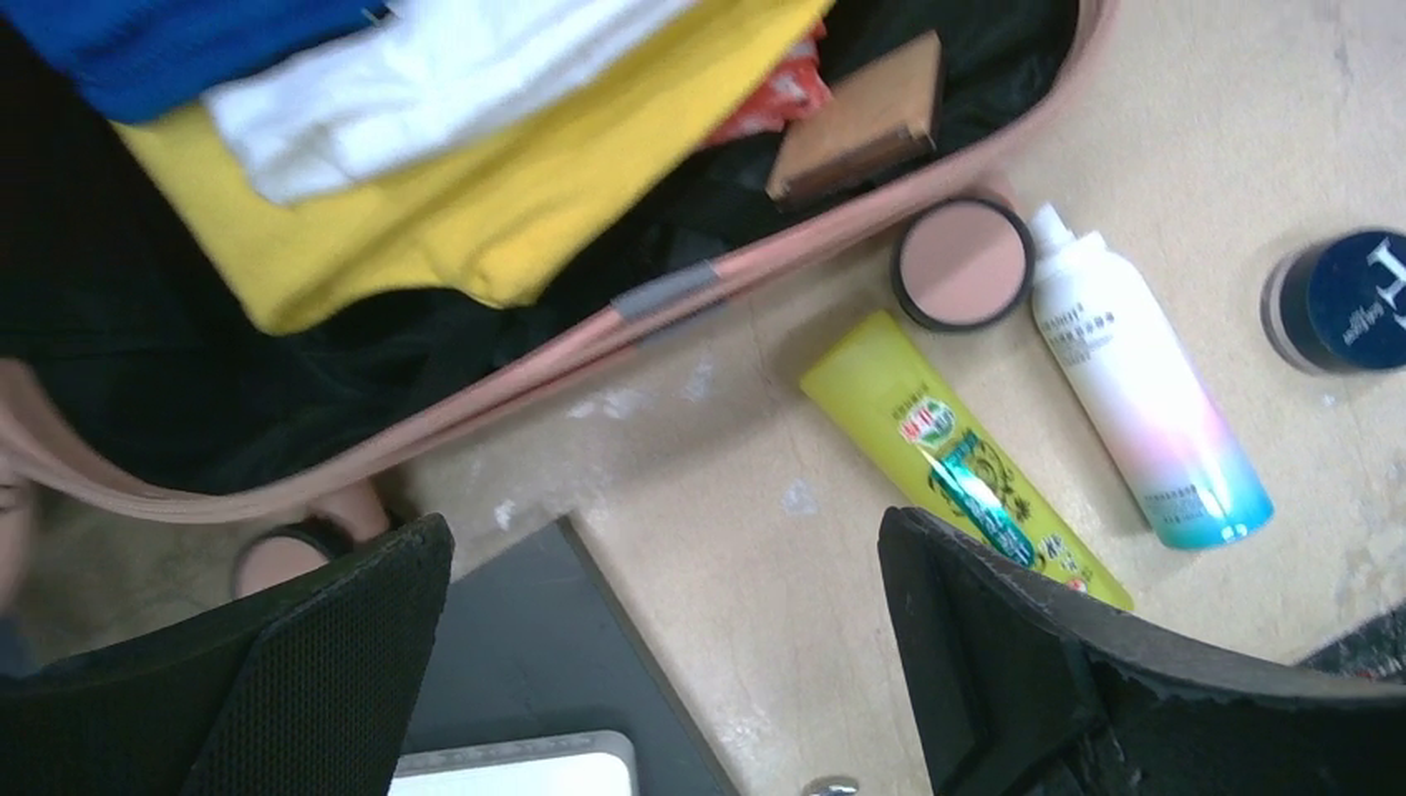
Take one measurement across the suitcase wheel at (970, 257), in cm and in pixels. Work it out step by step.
Real span ≈ 5.5 cm
Endpoints: (911, 317), (1015, 213)
Apparent span = sqrt((1015 - 911)^2 + (317 - 213)^2) = 147 px
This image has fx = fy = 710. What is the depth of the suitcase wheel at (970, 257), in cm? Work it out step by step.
Depth = focal length * real span / apparent span = 710 * 5.5 / 147 = 26.6 cm
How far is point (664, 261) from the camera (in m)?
0.316
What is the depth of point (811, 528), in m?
0.324
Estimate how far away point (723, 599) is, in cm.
32.2
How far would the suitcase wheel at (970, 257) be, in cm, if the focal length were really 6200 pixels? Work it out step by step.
Depth = focal length * real span / apparent span = 6200 * 5.5 / 147 = 232.0 cm
